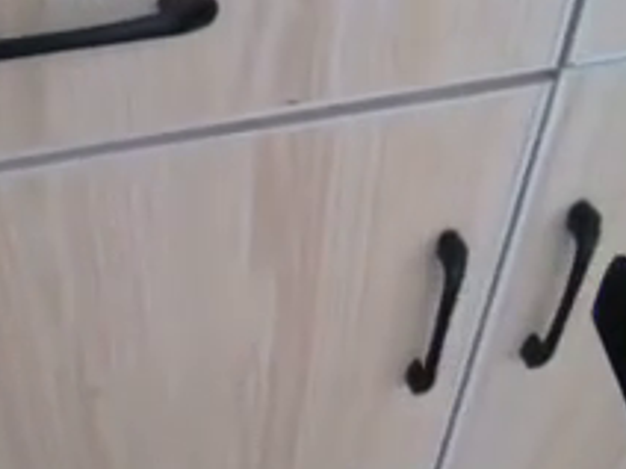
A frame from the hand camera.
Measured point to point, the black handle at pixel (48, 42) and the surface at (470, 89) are 185 mm apart.
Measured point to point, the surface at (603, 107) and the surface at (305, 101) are 150 mm apart.
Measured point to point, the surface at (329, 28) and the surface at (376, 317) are 197 mm apart.
